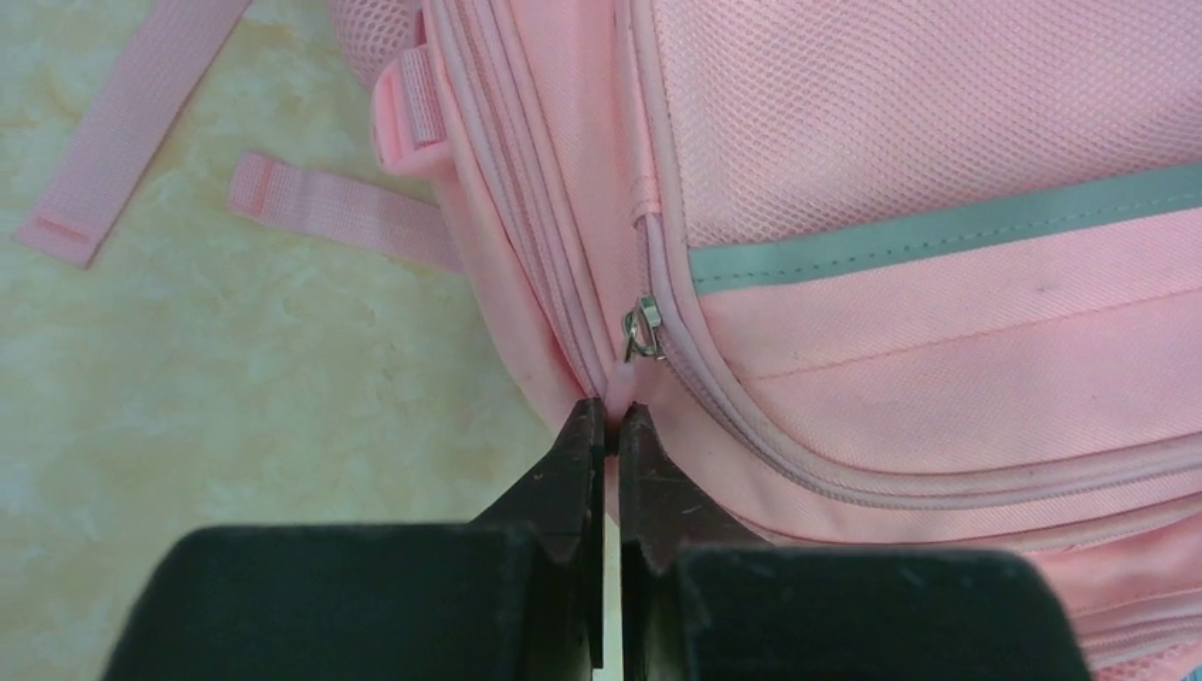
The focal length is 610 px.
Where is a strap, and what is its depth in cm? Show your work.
Location: (306, 202)
Endpoints: (342, 241), (359, 181)
Size in the image = sqrt((359 - 342)^2 + (241 - 181)^2) = 62 px
Actual size ≈ 2.6 cm
Depth = focal length * actual size / size in the image = 610 * 2.6 / 62 = 25.6 cm
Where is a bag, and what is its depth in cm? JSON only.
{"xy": [841, 202], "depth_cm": 13.6}
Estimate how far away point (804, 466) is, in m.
0.147
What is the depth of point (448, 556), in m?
0.033
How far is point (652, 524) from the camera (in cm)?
7.7
